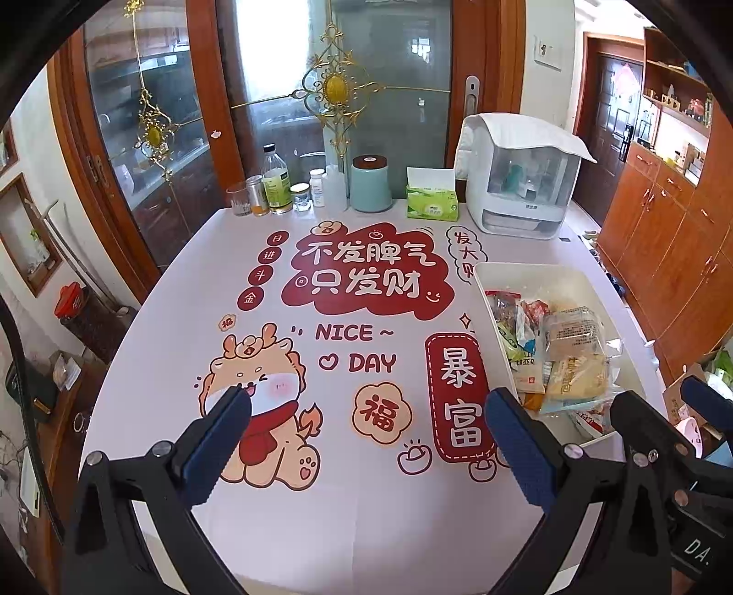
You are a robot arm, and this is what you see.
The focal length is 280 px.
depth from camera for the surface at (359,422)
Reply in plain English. That's 14.0 inches.
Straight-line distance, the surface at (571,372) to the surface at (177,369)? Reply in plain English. That's roughly 24.8 inches.
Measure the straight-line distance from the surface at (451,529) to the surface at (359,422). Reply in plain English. Roughly 7.5 inches in a straight line.
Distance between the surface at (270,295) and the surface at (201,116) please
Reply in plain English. Looks like 25.4 inches.
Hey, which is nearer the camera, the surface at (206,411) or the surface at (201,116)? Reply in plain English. Going with the surface at (206,411).
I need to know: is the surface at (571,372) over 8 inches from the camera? Yes.
